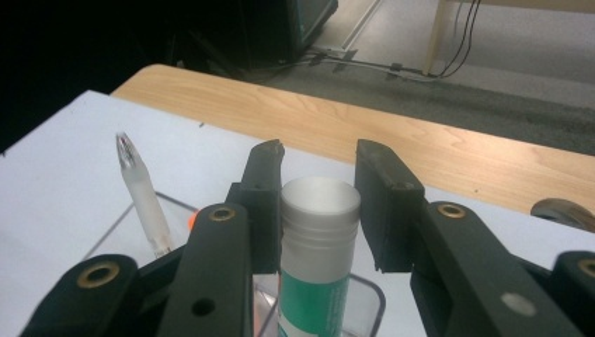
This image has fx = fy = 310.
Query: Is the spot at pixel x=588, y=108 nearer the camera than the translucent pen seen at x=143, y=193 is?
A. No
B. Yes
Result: A
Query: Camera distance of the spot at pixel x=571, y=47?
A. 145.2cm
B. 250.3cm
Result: A
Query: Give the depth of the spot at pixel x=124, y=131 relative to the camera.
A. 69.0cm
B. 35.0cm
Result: B
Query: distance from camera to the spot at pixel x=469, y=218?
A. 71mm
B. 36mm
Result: A
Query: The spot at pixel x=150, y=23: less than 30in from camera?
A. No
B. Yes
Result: A
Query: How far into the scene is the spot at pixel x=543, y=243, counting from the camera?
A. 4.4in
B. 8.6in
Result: B
